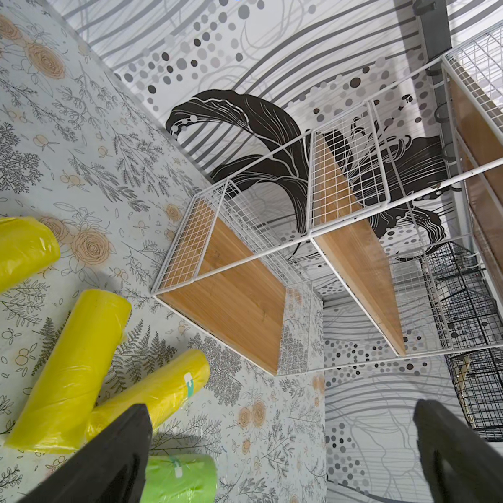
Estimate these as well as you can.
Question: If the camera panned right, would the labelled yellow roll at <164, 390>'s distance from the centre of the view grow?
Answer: yes

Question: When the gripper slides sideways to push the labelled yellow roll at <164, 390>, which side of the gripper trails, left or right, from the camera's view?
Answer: right

